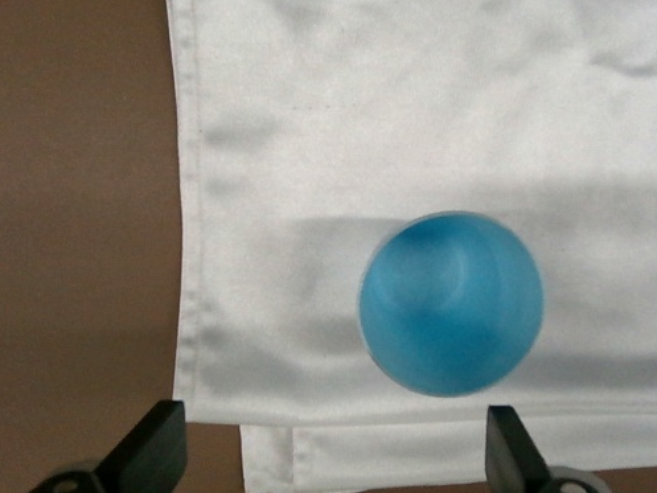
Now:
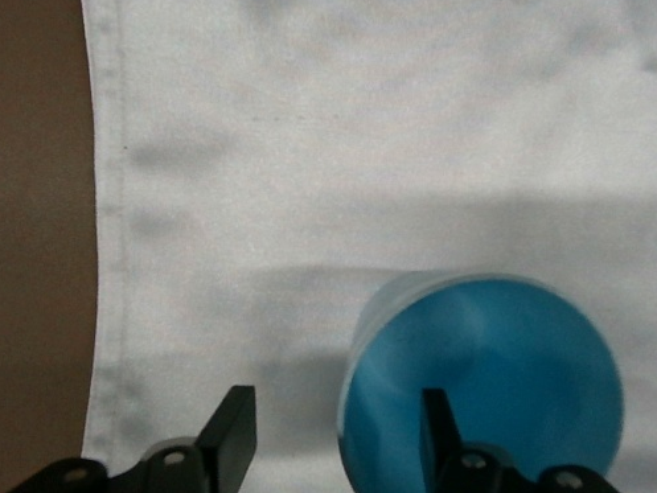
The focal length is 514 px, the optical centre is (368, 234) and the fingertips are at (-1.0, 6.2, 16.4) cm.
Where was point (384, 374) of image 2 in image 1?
[390, 295]
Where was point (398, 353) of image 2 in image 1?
[401, 282]
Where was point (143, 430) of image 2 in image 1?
[217, 335]
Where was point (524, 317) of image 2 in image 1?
[490, 250]
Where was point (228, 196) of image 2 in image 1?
[275, 165]
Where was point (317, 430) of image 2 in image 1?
[342, 337]
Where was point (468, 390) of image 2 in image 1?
[452, 306]
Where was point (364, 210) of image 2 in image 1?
[375, 175]
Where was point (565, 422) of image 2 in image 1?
[507, 325]
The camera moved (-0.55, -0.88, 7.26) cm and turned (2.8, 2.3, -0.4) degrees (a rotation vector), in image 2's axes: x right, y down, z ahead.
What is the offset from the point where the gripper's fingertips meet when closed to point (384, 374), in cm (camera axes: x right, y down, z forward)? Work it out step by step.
Match in image 1: (390, 295)
Lens distortion: small
With the camera's turn undone = (390, 295) rotated by (-2.8, -2.3, 0.4) degrees = (369, 321)
Parallax in y = 321 - 374 = -53 px
Pixels from centre = 321 - 234 = 87 px
Depth = (focal length × move down - pixels from centre × move ahead) / parallax = (514 × (-0.88) - 87 × 7.26) / (-53) = (-452.32 - 631.62) / (-53) = -1083.94 / (-53) = 20.5 cm
Right of the camera = (x - centre x) × depth / focal length = (384 - 368) × 20.5 / 514 = 0.6 cm
Down from the camera = (y - centre y) × depth / focal length = (374 - 234) × 20.5 / 514 = 5.6 cm
From the fingertips = (right, down, depth) - fingertips = (0.6, 5.6, 20.5) - (-1.0, 6.2, 16.4) = (1.6, -0.6, 4.1) cm
Is that point where the fingertips would close? no
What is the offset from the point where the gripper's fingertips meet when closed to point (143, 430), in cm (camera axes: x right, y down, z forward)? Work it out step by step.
Match in image 1: (217, 335)
Lens distortion: small
With the camera's turn undone = (217, 335) rotated by (-2.8, -2.3, 0.4) degrees = (192, 362)
Parallax in y = 362 - 430 = -68 px
Pixels from centre = 362 - 234 = 128 px
Depth = (focal length × move down - pixels from centre × move ahead) / parallax = (514 × (-0.88) - 128 × 7.26) / (-68) = (-452.32 - 929.28) / (-68) = -1381.6 / (-68) = 20.3 cm
Right of the camera = (x - centre x) × depth / focal length = (143 - 368) × 20.3 / 514 = -8.9 cm
Down from the camera = (y - centre y) × depth / focal length = (430 - 234) × 20.3 / 514 = 7.7 cm
From the fingertips = (right, down, depth) - fingertips = (-8.9, 7.7, 20.3) - (-1.0, 6.2, 16.4) = (-7.9, 1.5, 3.9) cm
Is that point where the fingertips would close? no
